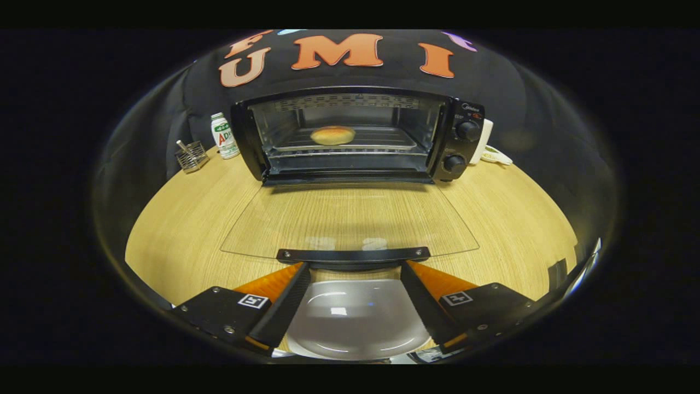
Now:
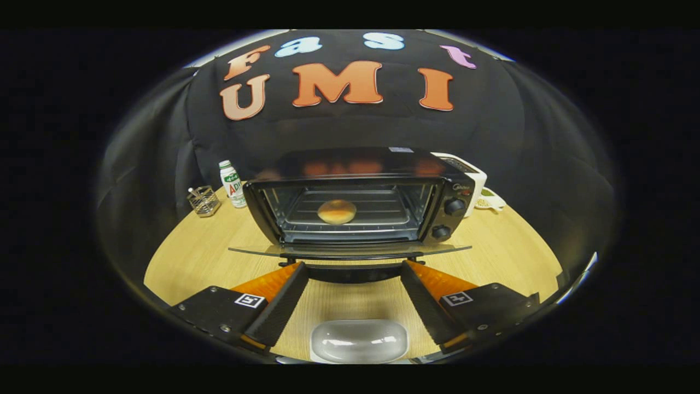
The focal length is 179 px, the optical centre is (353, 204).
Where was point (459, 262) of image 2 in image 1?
[474, 206]
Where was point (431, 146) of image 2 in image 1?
hidden
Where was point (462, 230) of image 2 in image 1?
[471, 177]
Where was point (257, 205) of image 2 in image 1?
[244, 125]
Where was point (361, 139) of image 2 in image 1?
hidden
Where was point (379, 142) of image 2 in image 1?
hidden
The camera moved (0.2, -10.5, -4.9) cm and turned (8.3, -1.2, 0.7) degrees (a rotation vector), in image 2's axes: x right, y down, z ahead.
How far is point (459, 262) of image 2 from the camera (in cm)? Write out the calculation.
In image 1: (474, 206)
Lens distortion: too large to triangulate
Depth ≈ 32.4 cm
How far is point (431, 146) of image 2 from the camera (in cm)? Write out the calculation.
In image 1: hidden, so can't triangulate
Depth ≈ 84.1 cm
